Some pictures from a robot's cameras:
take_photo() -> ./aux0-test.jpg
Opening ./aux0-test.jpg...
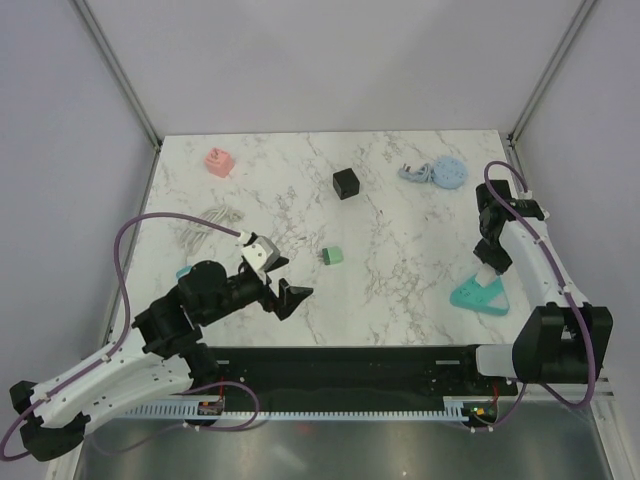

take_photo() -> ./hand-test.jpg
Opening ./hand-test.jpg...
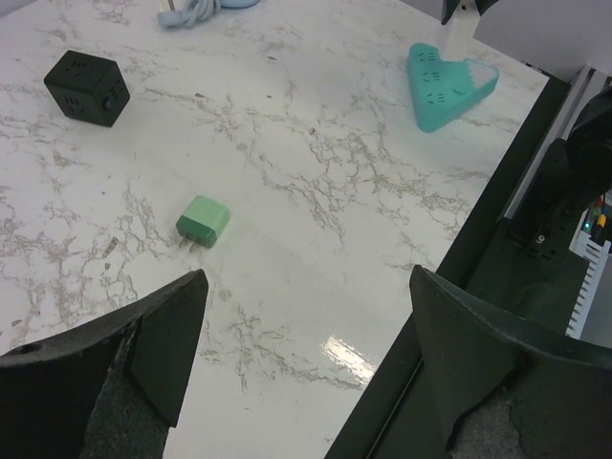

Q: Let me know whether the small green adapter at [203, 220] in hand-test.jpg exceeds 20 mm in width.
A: Yep.
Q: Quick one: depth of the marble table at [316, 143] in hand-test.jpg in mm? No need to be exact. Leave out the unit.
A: 492
